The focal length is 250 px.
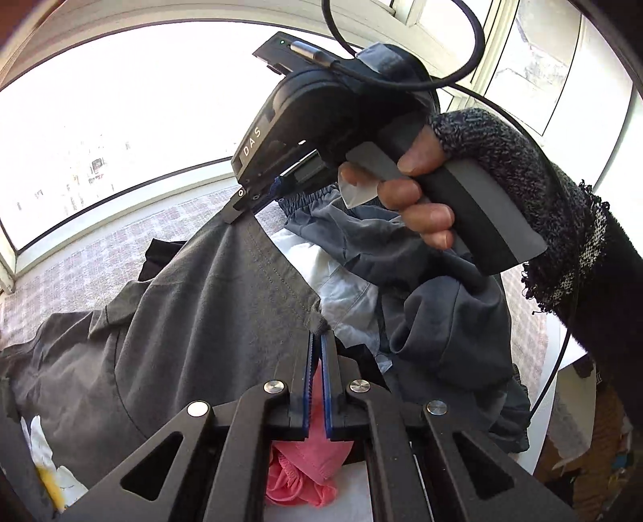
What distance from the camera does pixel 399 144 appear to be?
0.11 meters

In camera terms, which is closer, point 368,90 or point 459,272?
point 368,90

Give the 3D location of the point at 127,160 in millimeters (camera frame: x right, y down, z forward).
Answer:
(-311, -183, 279)

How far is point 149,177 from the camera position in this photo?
0.33m

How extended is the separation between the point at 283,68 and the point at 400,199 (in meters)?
0.10

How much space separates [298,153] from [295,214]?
0.22 m

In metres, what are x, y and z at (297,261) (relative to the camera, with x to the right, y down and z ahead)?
(-0.023, -0.012, 0.267)

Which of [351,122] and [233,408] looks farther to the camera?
[351,122]

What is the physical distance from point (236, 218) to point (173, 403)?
14.9 cm

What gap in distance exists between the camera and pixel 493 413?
16.2 centimetres

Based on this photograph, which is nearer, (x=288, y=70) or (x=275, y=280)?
(x=288, y=70)

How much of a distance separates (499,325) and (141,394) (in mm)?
284

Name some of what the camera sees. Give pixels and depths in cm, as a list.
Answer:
- dark grey T-shirt (193,321): 15.3 cm

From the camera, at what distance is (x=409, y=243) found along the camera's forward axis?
0.22m

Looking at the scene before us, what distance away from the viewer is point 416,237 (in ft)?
0.73

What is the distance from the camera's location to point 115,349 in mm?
144

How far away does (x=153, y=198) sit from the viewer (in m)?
0.33

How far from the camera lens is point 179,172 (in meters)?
0.37
